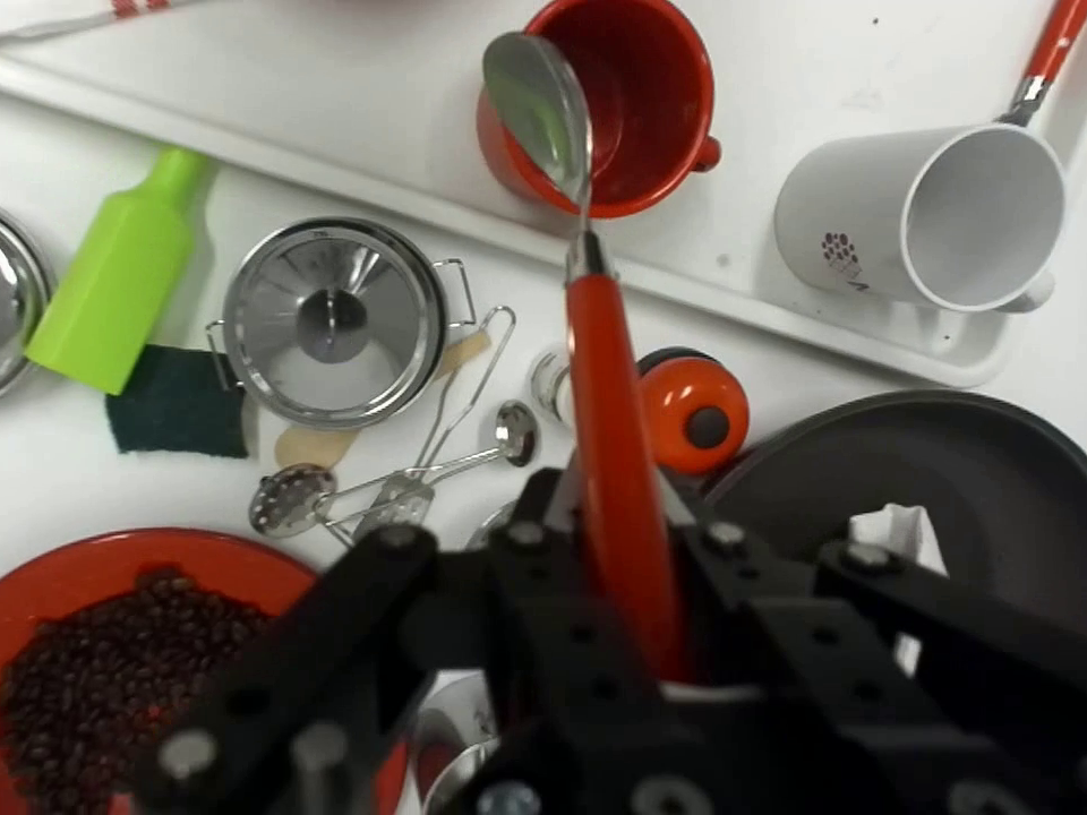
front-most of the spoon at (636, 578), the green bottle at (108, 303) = spoon
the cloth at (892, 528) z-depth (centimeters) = 48
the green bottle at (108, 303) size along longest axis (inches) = 4
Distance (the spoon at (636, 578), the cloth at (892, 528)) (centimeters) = 43
